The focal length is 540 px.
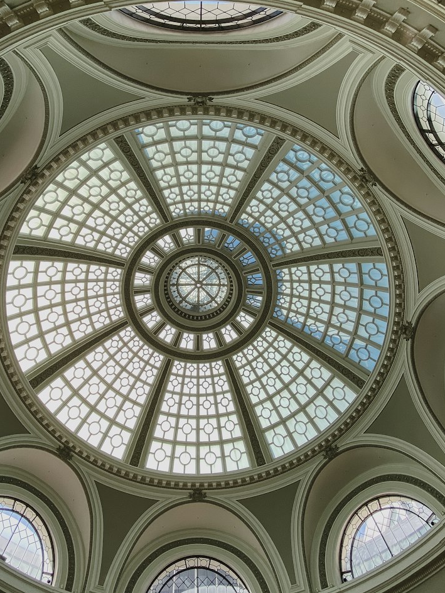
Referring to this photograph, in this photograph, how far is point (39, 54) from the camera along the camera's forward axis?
48.6 feet

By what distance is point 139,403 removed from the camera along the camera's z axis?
23909 millimetres

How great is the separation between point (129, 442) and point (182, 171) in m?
11.3

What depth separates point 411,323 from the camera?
749 inches

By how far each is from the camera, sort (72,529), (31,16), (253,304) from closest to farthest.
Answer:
(31,16), (72,529), (253,304)

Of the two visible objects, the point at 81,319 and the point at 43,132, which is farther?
the point at 81,319

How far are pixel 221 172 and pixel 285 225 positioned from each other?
3.43m

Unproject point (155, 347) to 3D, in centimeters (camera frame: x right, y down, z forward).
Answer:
(-297, 221, 2388)

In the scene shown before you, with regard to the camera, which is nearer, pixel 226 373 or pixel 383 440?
pixel 383 440

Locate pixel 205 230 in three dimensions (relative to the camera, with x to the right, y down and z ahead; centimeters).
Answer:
(-74, -286, 2322)

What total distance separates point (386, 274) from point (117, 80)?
11536mm

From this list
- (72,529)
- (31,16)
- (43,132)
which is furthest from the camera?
(72,529)

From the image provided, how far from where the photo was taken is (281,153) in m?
20.0

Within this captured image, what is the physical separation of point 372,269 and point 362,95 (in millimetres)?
6855

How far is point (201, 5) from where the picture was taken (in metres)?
15.5

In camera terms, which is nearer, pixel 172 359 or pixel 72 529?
pixel 72 529

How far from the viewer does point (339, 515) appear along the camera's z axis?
20.3 m

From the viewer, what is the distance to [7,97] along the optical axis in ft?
50.5

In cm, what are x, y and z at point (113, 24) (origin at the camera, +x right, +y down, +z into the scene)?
(-302, -755, 1467)

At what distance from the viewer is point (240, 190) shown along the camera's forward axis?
21783 millimetres

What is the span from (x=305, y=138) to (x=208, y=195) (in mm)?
5842

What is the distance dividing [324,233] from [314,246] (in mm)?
771

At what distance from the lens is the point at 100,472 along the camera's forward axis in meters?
20.5
